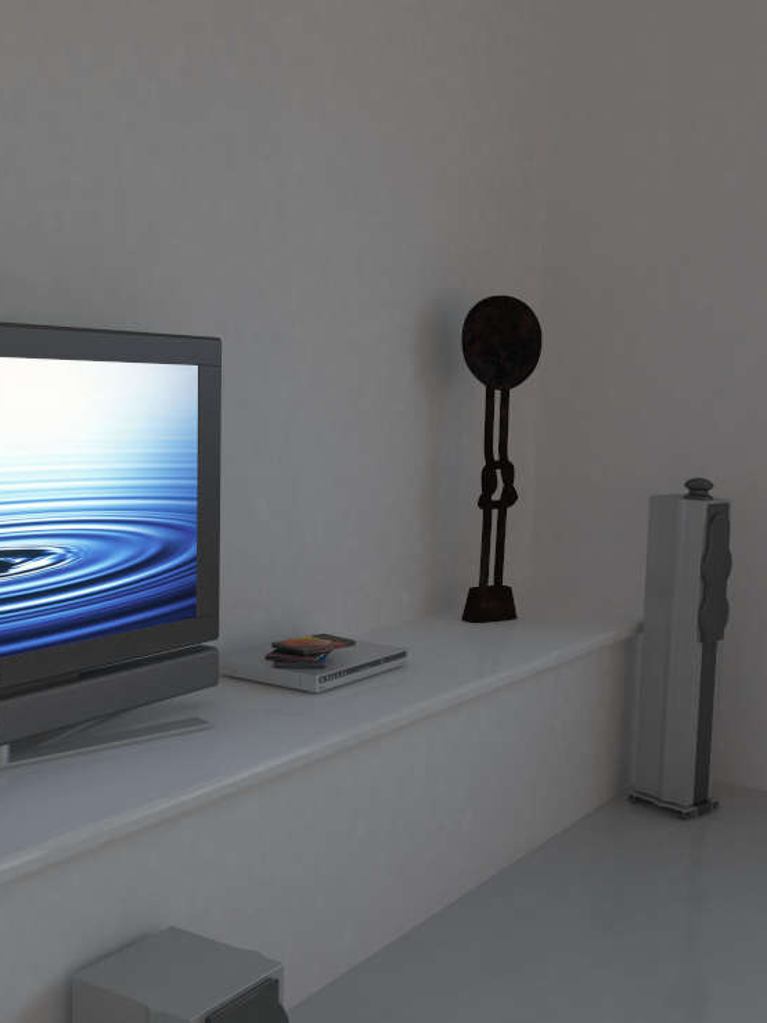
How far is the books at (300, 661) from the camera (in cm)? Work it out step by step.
Edges: (273, 664), (326, 662)
True size ≈ 14.8 cm
Size in pixels = sqrt((326 - 273)^2 + (664 - 662)^2) = 53 px
Focal length ≈ 1230 px
Distance from the camera = focal length * true size / size in pixels = 1230 * 14.8 / 53 = 343.5 cm
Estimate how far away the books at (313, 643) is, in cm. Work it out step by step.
Edges: (274, 652), (351, 639)
True size ≈ 21.9 cm
Size in pixels = sqrt((351 - 274)^2 + (652 - 639)^2) = 78 px
Distance from the camera = focal length * true size / size in pixels = 1230 * 21.9 / 78 = 345.3 cm
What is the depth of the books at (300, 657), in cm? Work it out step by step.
Edges: (265, 656), (327, 657)
True size ≈ 17.2 cm
Size in pixels = sqrt((327 - 265)^2 + (657 - 656)^2) = 62 px
Distance from the camera = focal length * true size / size in pixels = 1230 * 17.2 / 62 = 341.2 cm
